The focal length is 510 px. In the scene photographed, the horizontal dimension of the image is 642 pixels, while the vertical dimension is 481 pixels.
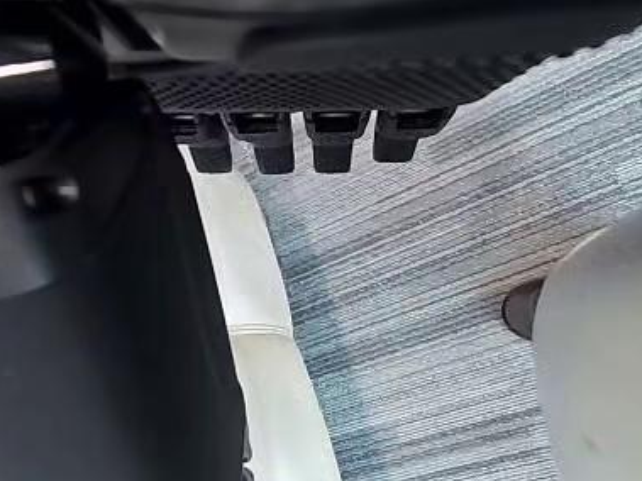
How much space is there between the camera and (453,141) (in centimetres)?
65.1

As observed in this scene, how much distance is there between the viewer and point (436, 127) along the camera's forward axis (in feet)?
0.351

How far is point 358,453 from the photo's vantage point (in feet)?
2.004

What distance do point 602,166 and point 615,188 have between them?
0.028m

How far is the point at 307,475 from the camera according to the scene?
47.8 cm

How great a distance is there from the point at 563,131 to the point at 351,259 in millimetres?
285

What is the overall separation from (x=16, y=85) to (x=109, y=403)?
0.104 feet

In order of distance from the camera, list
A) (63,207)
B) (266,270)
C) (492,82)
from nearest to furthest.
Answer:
(63,207) < (492,82) < (266,270)

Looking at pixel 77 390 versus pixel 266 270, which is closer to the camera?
pixel 77 390

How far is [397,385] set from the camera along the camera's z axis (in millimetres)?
612

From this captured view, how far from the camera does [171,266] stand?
0.055 m

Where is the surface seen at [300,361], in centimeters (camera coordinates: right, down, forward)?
(-2.2, 13.3, 55.9)

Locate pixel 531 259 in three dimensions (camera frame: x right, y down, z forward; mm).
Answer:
(236, 22, 596)

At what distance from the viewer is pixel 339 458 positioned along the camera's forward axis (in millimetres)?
615

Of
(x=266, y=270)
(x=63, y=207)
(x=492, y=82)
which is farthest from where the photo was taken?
(x=266, y=270)

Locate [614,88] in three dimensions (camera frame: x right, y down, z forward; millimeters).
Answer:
(329, -171, 606)

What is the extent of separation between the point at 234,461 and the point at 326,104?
2.10 inches

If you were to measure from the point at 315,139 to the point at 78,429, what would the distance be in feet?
0.265

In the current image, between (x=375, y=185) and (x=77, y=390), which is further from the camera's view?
(x=375, y=185)

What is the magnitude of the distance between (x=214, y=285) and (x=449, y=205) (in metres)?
0.591

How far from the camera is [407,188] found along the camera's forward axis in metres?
0.655

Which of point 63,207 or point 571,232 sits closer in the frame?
point 63,207

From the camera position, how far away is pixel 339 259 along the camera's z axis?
66.3cm
